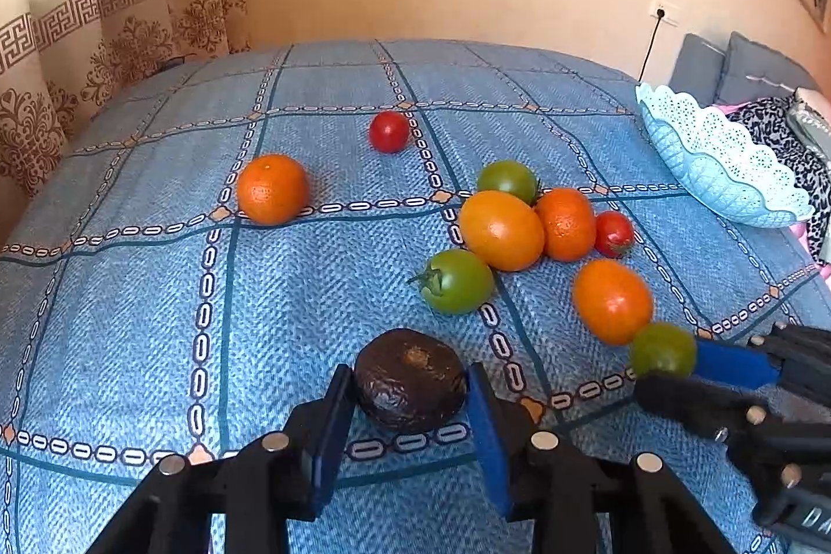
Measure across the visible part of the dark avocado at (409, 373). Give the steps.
Actual size ≈ 3.7 cm
Endpoints: (405, 328), (415, 434)
Apparent size = sqrt((415 - 405)^2 + (434 - 328)^2) = 106 px
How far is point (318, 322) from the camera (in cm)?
14.6
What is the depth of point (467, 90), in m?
0.32
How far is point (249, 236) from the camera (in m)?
0.17
